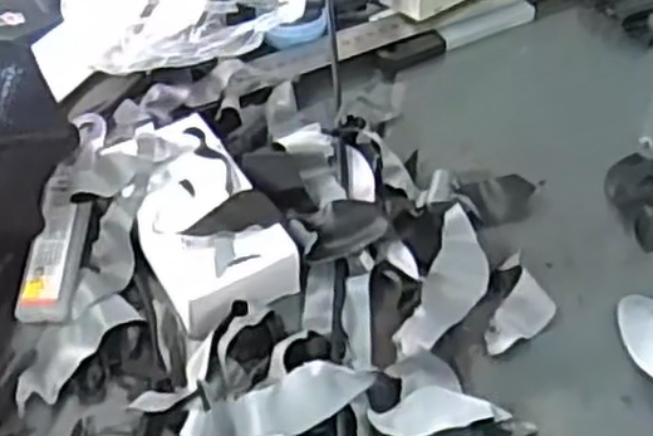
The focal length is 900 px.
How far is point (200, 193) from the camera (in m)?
0.46
